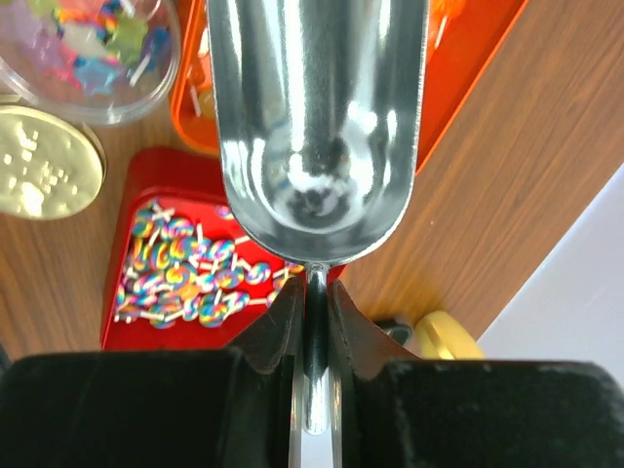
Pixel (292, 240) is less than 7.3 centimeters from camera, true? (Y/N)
N
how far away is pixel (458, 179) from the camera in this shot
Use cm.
40.7
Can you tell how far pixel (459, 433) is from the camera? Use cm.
3.0
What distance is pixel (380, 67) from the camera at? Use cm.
10.2
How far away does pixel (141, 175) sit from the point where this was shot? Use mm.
251
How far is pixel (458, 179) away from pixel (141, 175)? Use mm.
308
